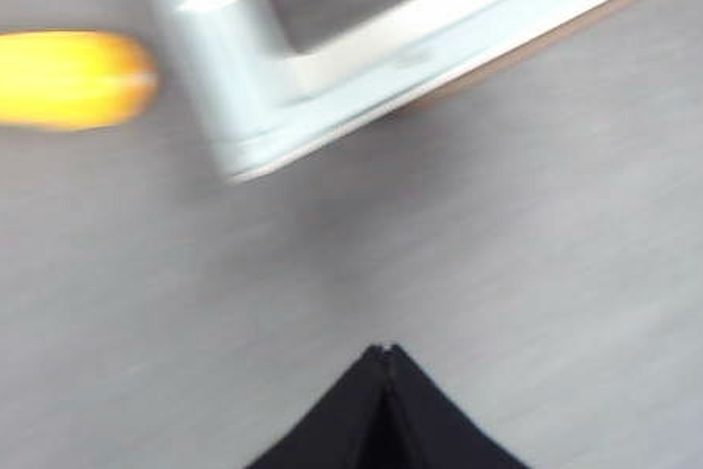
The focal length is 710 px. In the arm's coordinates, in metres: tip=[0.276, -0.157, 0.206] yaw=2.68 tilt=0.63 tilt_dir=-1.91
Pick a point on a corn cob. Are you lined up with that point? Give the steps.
Corn cob: pixel (11, 80)
Going straight down, the gripper lands at: (427, 410)
Offset right in the image ~ -0.187 m
Offset up in the image ~ 0.148 m
Image right, in the arm's axes = (cos(yaw), sin(yaw)) = (cos(2.68), sin(2.68)) = (-0.895, 0.445)
Image up, in the arm's axes = (-sin(yaw), cos(yaw)) = (-0.445, -0.895)
Move = offset right * image right + offset up * image up = -0.187 * (-0.895, 0.445) + 0.148 * (-0.445, -0.895) = (0.102, -0.216) m
Goal = tip + move = (0.276, -0.157) + (0.102, -0.216) = (0.378, -0.373) m
Distance to move = sqrt(0.102**2 + (-0.216)**2) = 0.239 m
Lined up (within 0.02 m)? 0.239 >= 0.02, so no
